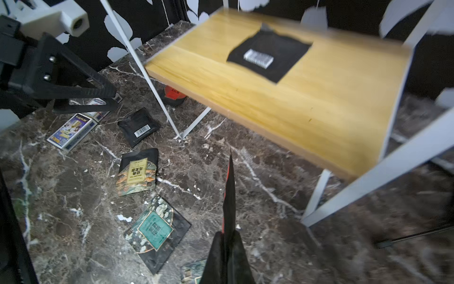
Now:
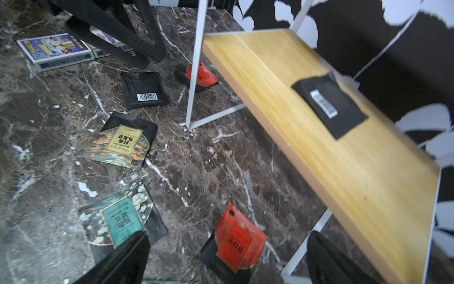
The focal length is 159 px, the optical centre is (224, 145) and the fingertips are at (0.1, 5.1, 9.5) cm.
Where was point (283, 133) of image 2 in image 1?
[222, 104]
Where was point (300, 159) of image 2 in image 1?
[240, 117]
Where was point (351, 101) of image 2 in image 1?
[290, 39]
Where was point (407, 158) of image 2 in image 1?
[362, 59]
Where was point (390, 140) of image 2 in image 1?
[340, 52]
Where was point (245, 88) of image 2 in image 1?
[185, 85]
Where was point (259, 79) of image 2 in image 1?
[197, 71]
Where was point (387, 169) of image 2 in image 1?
[336, 82]
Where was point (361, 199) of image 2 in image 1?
[305, 122]
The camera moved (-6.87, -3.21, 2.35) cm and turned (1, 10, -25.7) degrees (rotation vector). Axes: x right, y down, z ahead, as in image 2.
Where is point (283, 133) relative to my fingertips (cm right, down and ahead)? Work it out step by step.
In image 1: (222, 104)
Lens distortion: small
With the camera's turn undone = (222, 104) rotated by (-1, -10, 25.7) degrees = (213, 104)
Disparity in x = 213 - 283 = -70 px
Pixels from centre = 213 - 224 = -11 px
Depth = (focal length × move right - pixels from centre × move ahead) / disparity = (159 × (-6.87) - (-11) × 2.35) / (-70) = (-1092.33 - (-25.85)) / (-70) = -1066.48 / (-70) = 15.2 cm
Right of the camera = (x - centre x) × depth / focal length = (283 - 224) × 15.2 / 159 = 5.6 cm
Down from the camera = (y - centre y) × depth / focal length = (133 - 145) × 15.2 / 159 = -1.1 cm
From the fingertips = (right, down, depth) - fingertips = (5.6, -1.1, 15.2) - (0.1, 5.1, 9.5) = (5.5, -6.2, 5.7) cm
Would closing now pinch that exact spot? no
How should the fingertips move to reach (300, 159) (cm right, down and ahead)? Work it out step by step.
In image 1: (240, 117)
Lens distortion: small
With the camera's turn undone = (240, 117) rotated by (-1, -10, 25.7) degrees = (223, 123)
Disparity in x = 223 - 300 = -77 px
Pixels from centre = 223 - 224 = -1 px
Depth = (focal length × move right - pixels from centre × move ahead) / disparity = (159 × (-6.87) - (-1) × 2.35) / (-77) = (-1092.33 - (-2.35)) / (-77) = -1089.98 / (-77) = 14.2 cm
Right of the camera ≈ 6.7 cm
Down from the camera ≈ 1.1 cm
From the fingertips = (right, down, depth) - fingertips = (6.7, 1.1, 14.2) - (0.1, 5.1, 9.5) = (6.6, -4.0, 4.7) cm
Would closing now pinch that exact spot? no
